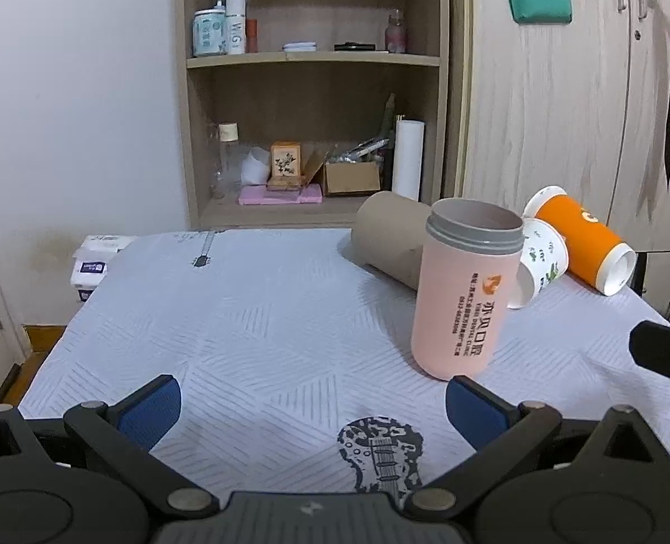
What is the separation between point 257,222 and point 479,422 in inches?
27.71

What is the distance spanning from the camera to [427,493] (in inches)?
2.40

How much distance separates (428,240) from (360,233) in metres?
0.151

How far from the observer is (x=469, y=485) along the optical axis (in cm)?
6.3

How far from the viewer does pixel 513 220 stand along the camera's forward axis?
24.0cm

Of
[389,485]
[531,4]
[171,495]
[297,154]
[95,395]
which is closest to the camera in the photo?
[171,495]

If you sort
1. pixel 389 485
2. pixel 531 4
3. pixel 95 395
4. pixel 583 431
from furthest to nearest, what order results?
pixel 531 4 → pixel 95 395 → pixel 389 485 → pixel 583 431

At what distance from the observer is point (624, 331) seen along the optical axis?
0.325 metres

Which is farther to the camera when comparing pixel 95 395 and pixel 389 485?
pixel 95 395

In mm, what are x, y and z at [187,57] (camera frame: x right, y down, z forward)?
(-255, -385, 637)

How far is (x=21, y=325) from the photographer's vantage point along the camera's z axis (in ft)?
3.934

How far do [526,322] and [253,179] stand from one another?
2.367 ft

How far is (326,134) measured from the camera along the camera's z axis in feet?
3.227

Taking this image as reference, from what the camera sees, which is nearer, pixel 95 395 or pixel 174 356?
pixel 95 395

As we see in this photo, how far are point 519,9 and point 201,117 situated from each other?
2.098ft

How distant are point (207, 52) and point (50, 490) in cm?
75.3

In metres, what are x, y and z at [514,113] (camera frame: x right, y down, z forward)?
(0.326, -0.284, 0.663)

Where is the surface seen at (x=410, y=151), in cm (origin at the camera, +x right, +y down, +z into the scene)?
(15.3, -24.2, 80.8)

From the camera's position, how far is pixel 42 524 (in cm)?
4.3

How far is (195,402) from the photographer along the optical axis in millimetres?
242

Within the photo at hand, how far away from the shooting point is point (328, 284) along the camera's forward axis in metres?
0.388

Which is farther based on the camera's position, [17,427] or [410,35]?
[410,35]

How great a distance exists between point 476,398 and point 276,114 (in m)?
0.948
